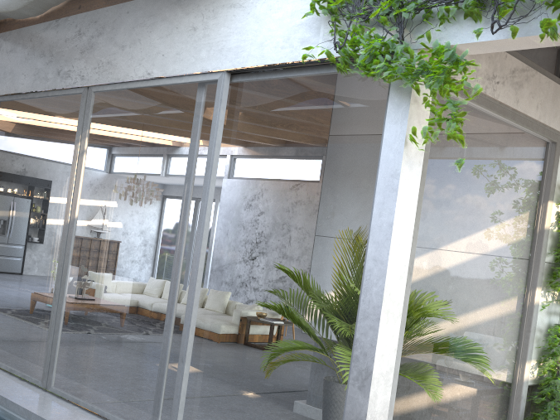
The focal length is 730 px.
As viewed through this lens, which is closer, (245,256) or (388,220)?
(388,220)

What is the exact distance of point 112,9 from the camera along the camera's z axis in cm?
640

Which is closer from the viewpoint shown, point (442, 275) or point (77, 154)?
point (442, 275)

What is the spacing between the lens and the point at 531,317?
5.51 meters

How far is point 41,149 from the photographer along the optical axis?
22.9 ft

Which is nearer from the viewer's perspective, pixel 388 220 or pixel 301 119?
pixel 388 220

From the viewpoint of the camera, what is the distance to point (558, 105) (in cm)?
552

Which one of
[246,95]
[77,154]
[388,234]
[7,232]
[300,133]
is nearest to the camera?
[388,234]

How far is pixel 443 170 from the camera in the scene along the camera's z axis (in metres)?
4.55

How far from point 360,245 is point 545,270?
2.02 meters

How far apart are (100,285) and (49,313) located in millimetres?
836

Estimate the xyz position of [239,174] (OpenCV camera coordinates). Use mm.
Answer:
(-283, -249, 5166)

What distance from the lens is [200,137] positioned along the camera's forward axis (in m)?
5.38

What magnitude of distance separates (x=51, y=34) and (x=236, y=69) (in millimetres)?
2800

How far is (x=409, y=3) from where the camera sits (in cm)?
410

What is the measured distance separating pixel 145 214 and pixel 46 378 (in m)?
1.92

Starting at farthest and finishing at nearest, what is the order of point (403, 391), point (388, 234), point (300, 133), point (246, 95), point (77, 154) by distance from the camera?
point (77, 154)
point (246, 95)
point (300, 133)
point (403, 391)
point (388, 234)

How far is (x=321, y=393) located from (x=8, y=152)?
4.63 m

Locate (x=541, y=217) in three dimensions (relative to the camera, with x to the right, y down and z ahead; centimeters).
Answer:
(195, 6, 557)

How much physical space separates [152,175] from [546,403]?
3.51 m

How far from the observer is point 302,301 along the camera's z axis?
15.1ft

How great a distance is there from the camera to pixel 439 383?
185 inches

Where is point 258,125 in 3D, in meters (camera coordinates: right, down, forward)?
(-0.15, -0.58, 5.11)
